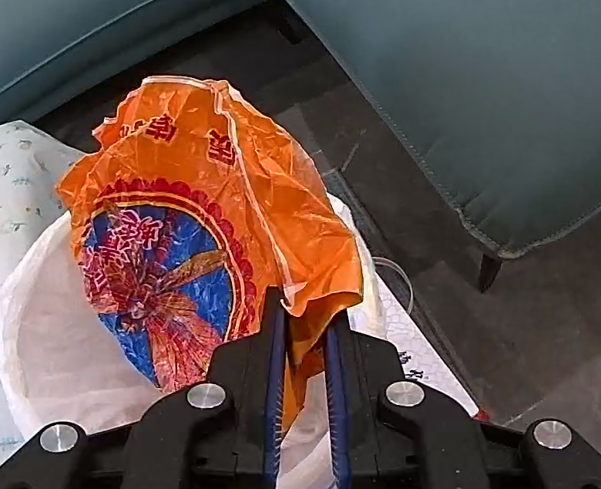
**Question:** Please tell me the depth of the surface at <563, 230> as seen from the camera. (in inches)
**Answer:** ~16.1 in.

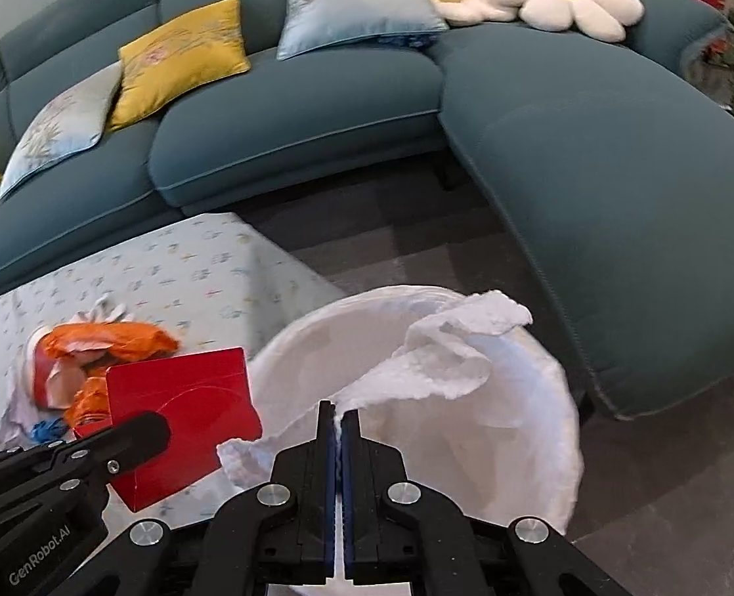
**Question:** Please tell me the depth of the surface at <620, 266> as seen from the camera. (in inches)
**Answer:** ~17.2 in.

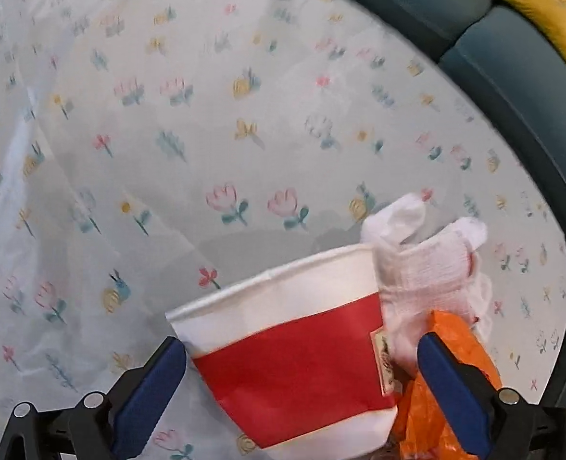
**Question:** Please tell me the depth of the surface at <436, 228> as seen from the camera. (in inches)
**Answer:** ~6.5 in.

